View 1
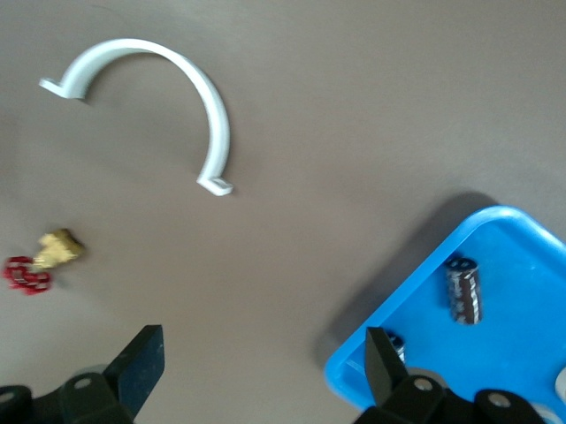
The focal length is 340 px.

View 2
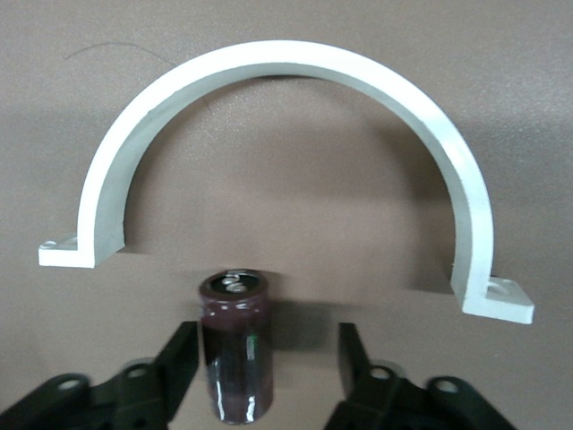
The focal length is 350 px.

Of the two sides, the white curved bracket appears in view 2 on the right.
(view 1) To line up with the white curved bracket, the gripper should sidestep left.
